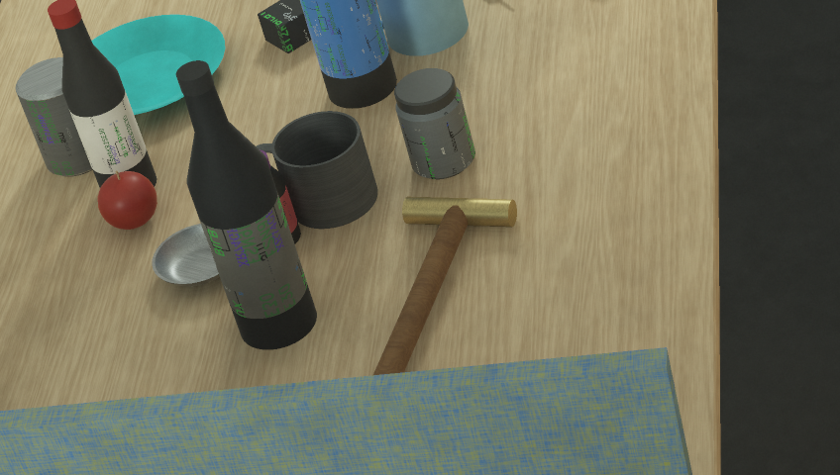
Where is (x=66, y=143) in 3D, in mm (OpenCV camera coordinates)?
(-374, -99, 2447)

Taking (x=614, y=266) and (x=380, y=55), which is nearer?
(x=614, y=266)

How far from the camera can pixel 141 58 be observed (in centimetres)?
262.3

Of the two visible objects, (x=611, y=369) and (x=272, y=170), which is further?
(x=272, y=170)

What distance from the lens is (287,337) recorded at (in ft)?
7.154

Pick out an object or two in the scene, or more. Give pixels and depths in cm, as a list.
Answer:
- jar [434, 124]: 228.4 cm

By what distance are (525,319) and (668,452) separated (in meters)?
0.536

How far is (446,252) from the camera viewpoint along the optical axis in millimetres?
2209

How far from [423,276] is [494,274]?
71mm

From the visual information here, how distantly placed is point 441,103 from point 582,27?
0.278m

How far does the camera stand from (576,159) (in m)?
2.311

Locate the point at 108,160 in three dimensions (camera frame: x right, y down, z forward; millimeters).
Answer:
(-321, -79, 2385)

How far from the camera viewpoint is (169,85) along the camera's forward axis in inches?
101.09

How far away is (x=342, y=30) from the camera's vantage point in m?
2.399

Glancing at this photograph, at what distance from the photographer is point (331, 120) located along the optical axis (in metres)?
2.334

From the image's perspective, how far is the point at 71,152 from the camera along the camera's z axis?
2.455m

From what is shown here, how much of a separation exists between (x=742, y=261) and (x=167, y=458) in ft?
6.406

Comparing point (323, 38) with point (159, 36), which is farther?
point (159, 36)
